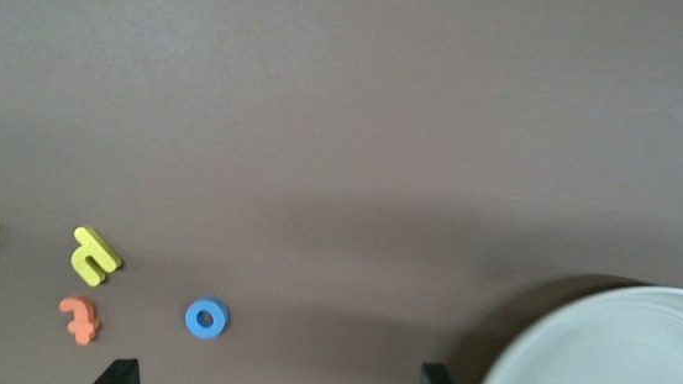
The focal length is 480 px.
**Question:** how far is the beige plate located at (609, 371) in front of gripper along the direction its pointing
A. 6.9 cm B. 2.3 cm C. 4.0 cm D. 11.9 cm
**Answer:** D. 11.9 cm

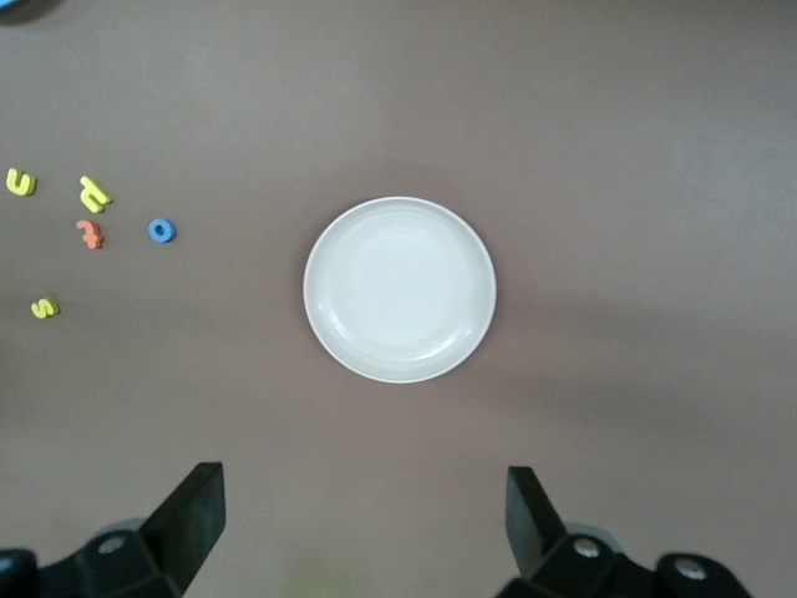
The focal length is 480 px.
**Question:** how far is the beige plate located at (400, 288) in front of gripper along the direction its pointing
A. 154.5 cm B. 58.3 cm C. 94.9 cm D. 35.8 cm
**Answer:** D. 35.8 cm

